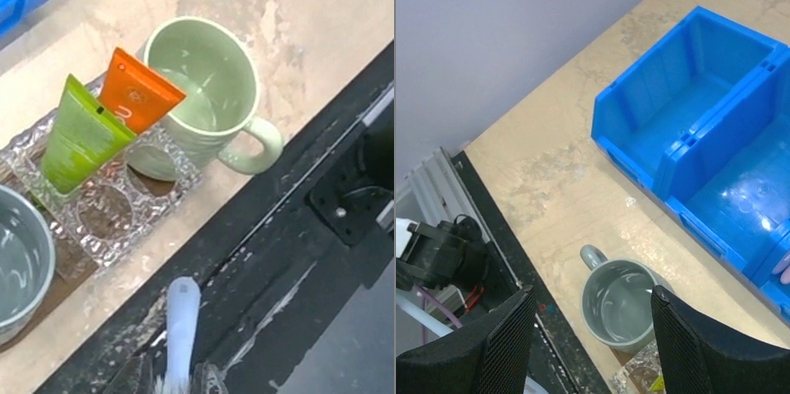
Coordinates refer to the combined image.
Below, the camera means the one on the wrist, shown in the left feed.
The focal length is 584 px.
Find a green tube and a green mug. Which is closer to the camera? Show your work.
Green tube: at (79, 131), depth ≈ 32.7 cm
Green mug: at (206, 77), depth ≈ 47.1 cm
Depths: 32.7 < 47.1
Closer to the camera: green tube
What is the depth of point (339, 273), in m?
0.569
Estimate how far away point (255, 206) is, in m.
0.553
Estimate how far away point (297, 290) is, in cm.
54.4
